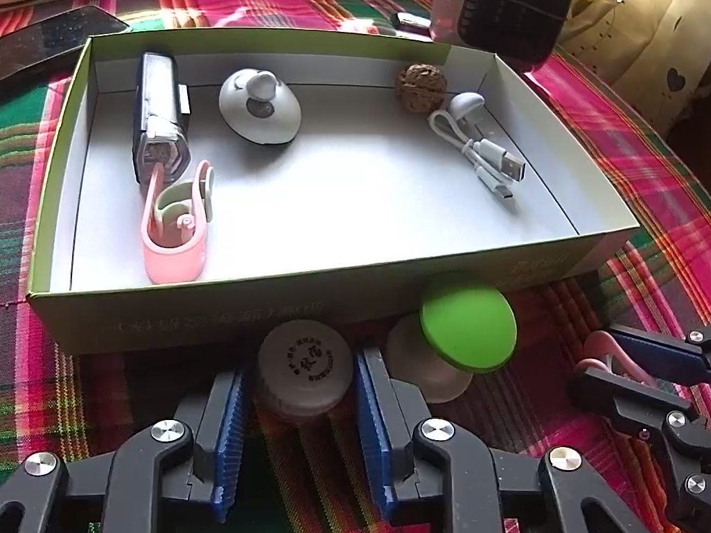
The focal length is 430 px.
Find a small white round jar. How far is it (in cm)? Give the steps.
Location: (305, 359)
Edges: (305, 319), (305, 421)
Size in the image = 421 − 319 = 102 px
Actual size ≈ 2.8 cm
Depth = focal length × actual size / size in the image = 430 × 2.8 / 102 = 11.8 cm
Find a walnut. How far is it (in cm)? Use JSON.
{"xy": [421, 85], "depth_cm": 20.8}
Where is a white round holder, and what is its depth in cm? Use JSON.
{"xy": [260, 106], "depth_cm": 17.7}
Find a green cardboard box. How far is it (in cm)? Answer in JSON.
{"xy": [189, 317], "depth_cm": 11.1}
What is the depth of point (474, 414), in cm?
12.7
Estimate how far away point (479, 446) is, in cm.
7.1
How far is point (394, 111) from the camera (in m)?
0.225
